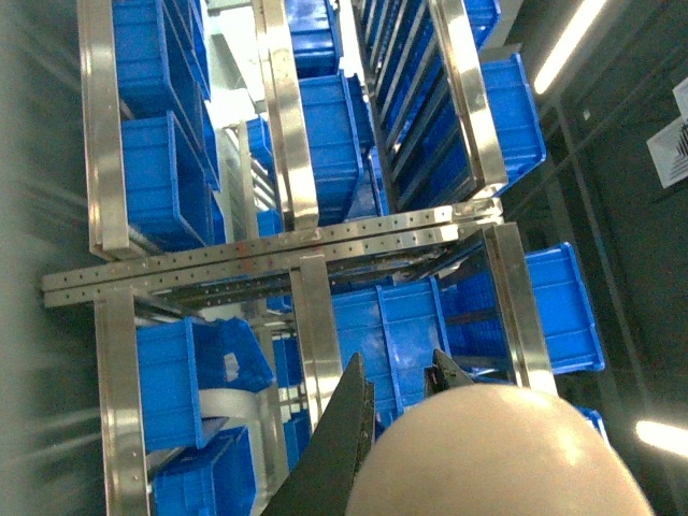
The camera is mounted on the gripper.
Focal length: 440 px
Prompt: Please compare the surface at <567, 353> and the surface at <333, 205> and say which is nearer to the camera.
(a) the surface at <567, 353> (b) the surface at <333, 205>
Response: (a) the surface at <567, 353>

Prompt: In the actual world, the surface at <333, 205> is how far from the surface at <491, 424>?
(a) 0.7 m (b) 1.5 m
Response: (b) 1.5 m

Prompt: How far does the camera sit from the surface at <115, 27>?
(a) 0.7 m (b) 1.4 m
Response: (b) 1.4 m

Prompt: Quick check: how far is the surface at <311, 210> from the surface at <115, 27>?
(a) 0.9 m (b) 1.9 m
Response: (a) 0.9 m

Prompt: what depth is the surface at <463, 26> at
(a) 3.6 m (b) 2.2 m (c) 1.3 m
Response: (c) 1.3 m

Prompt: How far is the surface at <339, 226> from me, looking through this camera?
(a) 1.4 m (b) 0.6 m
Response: (a) 1.4 m

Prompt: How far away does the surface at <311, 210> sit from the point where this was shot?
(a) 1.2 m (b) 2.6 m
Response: (a) 1.2 m

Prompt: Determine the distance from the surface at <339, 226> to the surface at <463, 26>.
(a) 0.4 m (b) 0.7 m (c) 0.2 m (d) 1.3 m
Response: (b) 0.7 m

